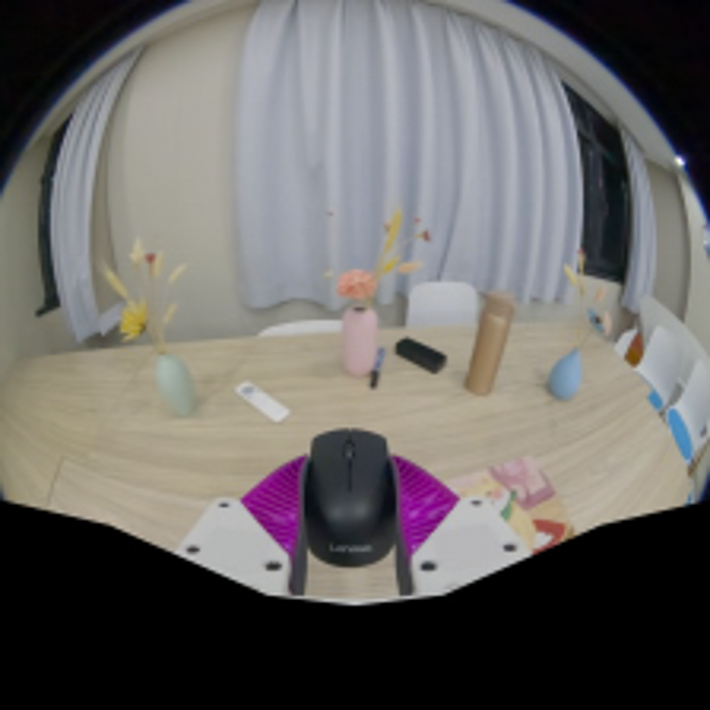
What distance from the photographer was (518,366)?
0.64 m

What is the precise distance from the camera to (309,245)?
1002 mm

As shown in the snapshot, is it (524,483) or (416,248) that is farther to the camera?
(416,248)

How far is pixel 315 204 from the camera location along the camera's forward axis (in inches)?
35.90

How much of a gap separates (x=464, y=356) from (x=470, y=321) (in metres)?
0.61

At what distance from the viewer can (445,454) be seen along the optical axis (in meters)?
0.42

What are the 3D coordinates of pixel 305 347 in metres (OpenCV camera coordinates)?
(-0.127, -0.018, 0.704)

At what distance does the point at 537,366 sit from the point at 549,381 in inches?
4.70

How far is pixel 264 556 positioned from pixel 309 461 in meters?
0.07

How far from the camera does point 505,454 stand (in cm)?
40.5

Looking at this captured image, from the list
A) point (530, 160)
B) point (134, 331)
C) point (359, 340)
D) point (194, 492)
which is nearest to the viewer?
point (194, 492)

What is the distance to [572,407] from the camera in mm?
487

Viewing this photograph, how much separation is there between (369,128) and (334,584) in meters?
1.23

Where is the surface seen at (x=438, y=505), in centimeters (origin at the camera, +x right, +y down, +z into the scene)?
(3.3, 6.0, 9.4)

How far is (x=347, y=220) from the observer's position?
0.92 m

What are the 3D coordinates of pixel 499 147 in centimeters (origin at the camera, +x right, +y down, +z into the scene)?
(61.5, -88.3, 80.0)

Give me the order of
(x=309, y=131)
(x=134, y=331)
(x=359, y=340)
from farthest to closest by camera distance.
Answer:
(x=309, y=131)
(x=359, y=340)
(x=134, y=331)

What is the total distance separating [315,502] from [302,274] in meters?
1.05

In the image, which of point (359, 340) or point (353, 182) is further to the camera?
point (353, 182)

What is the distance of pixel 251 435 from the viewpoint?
0.45 m

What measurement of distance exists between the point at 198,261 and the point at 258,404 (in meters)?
0.82

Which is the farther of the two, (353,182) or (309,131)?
(353,182)

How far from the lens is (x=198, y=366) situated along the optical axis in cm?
62.5
